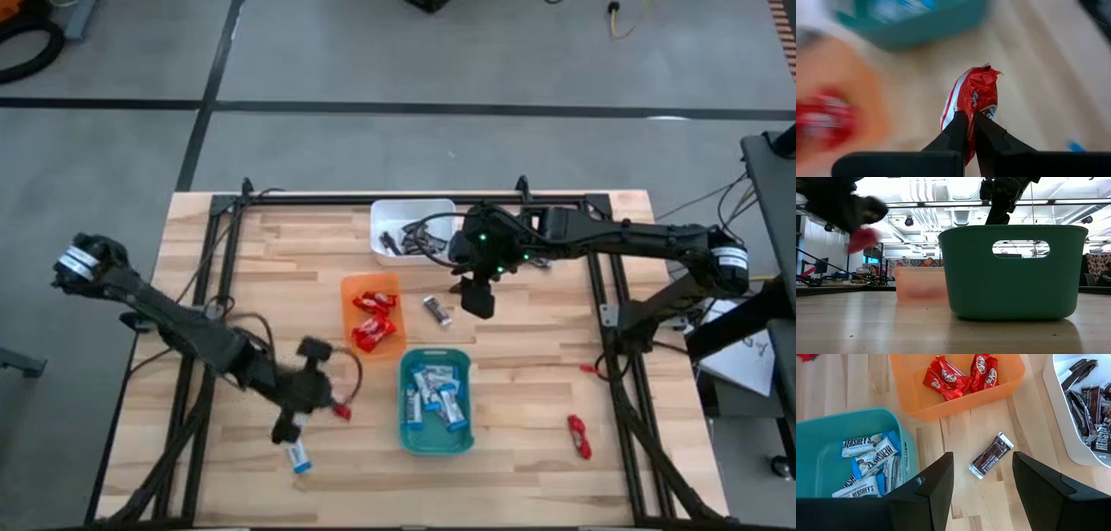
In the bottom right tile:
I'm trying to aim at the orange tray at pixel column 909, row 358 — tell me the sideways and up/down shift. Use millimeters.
left: 117 millimetres / up: 65 millimetres
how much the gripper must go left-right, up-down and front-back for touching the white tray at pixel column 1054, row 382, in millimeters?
right: 110 millimetres / up: 30 millimetres / forward: 171 millimetres
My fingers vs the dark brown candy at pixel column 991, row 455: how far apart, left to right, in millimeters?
right: 20 millimetres
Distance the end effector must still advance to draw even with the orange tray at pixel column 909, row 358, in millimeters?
235 millimetres
